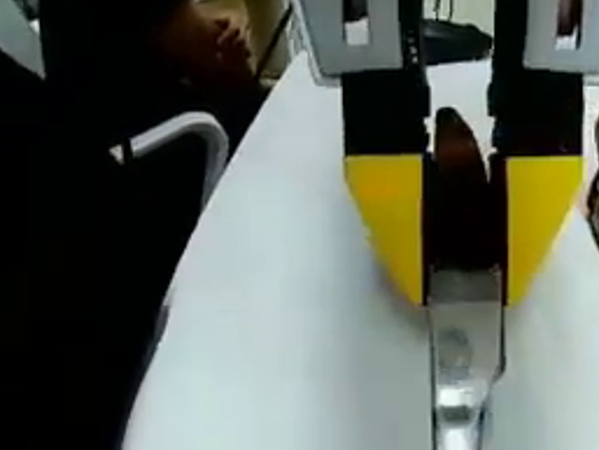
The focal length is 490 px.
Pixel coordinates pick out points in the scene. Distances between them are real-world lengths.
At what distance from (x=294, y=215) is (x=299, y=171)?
4.6 cm

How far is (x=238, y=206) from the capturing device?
0.27 m

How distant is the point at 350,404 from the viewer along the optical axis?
0.499 feet

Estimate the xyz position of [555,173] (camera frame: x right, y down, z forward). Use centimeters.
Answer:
(6.5, -1.6, 11.6)

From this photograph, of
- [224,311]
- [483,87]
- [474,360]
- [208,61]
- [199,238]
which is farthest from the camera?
[208,61]

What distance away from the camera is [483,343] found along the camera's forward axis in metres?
0.13

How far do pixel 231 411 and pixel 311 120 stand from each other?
23.3cm

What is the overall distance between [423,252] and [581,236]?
104 millimetres

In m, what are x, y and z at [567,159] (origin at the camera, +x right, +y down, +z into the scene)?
(0.068, -0.020, 0.115)

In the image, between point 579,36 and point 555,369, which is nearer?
point 579,36

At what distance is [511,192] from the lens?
4.74 inches

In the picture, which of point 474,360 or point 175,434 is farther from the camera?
point 175,434

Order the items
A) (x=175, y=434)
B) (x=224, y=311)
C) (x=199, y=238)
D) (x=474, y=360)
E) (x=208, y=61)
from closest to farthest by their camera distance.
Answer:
(x=474, y=360) → (x=175, y=434) → (x=224, y=311) → (x=199, y=238) → (x=208, y=61)

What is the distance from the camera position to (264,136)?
34.4cm

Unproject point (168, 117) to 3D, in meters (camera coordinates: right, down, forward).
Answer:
(-0.191, -0.154, 0.675)

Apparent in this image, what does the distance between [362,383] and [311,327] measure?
35 mm

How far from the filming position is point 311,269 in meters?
0.21

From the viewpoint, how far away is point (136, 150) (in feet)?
2.04

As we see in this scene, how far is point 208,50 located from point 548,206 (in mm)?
659

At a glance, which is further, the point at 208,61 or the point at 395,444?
the point at 208,61

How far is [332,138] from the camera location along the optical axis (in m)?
0.32

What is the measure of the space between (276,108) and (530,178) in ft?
0.95

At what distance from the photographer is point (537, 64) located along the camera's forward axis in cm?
11.0
